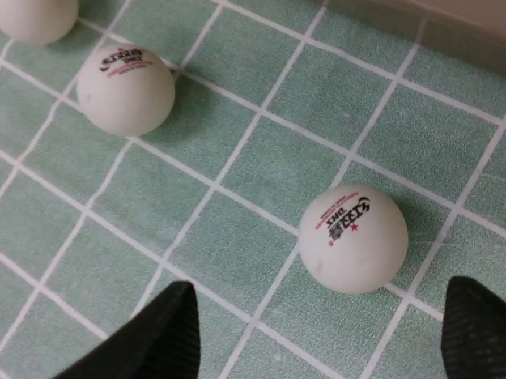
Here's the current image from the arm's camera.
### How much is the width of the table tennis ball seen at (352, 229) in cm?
3.8

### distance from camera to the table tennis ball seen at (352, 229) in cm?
16.9

